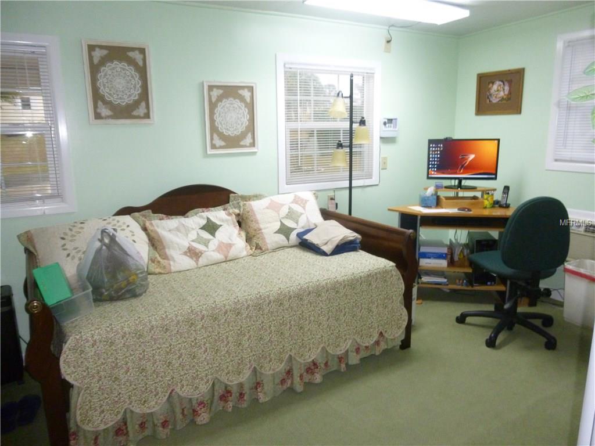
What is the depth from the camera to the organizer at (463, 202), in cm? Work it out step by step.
Edge pixels: (437, 202), (483, 202)
Real size across the view ≈ 40.7 cm
Apparent size = 483 − 437 = 46 px
Focal length ≈ 430 px
Distance = focal length × real size ÷ apparent size = 430 × 40.7 ÷ 46 = 380.5 cm
